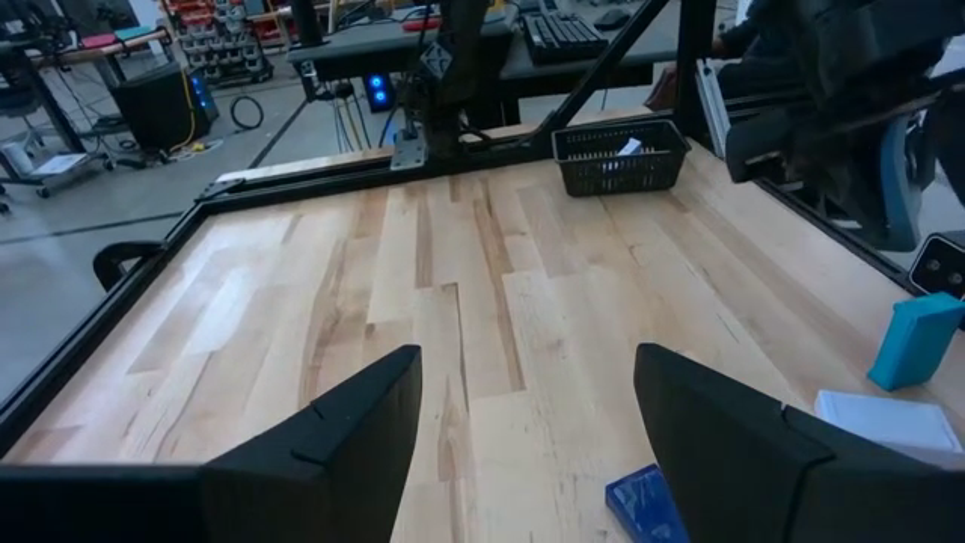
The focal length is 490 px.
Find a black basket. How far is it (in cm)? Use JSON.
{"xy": [600, 172], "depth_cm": 57.7}
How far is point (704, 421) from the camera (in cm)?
7.8
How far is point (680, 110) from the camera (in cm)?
69.6
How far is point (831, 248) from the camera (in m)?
0.449
